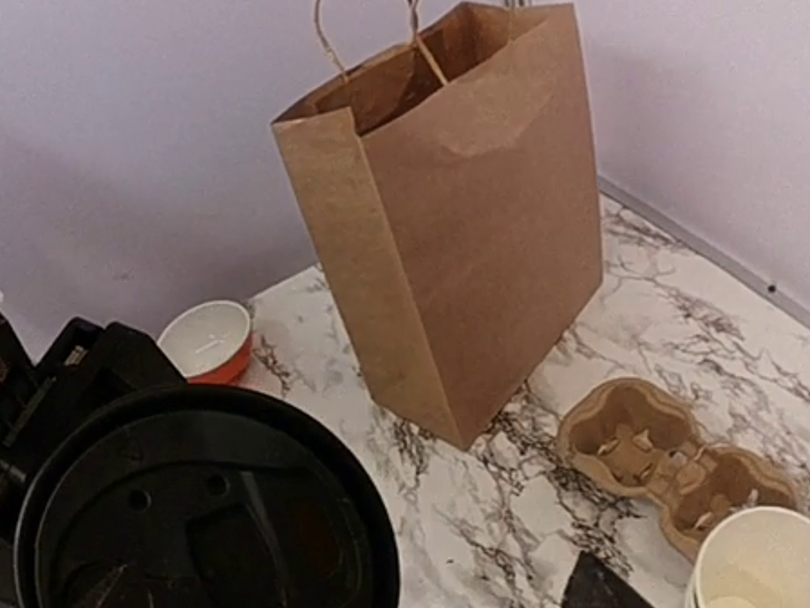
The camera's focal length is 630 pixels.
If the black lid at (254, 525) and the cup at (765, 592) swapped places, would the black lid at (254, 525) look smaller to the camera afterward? yes
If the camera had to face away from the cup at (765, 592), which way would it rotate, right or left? left
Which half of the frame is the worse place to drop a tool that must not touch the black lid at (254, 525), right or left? left
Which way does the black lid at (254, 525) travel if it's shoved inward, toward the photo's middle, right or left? right
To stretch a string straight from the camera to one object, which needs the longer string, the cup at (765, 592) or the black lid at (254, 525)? the cup
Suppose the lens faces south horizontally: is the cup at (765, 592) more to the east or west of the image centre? west
